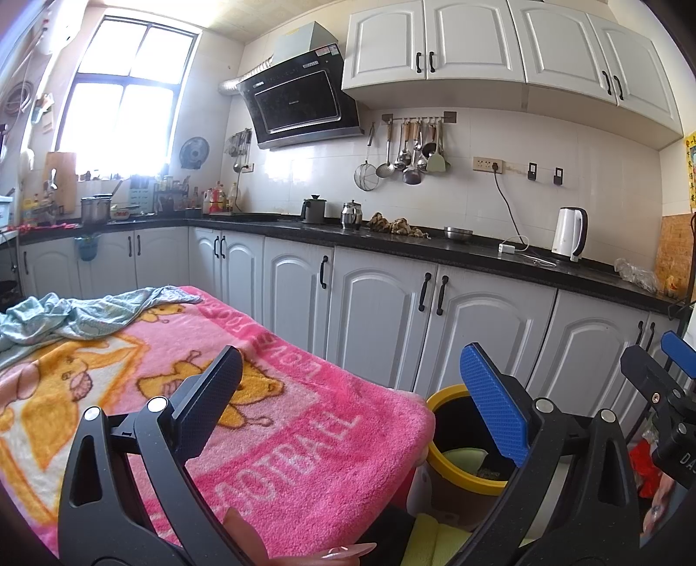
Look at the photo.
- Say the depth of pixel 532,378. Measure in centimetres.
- 67.3 cm
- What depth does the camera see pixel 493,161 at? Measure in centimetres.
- 110.9 cm
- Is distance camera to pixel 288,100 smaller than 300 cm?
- yep
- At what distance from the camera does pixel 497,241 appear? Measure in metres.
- 1.142 m
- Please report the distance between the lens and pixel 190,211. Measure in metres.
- 1.844 m
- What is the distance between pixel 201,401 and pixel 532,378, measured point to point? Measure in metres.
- 0.929 m
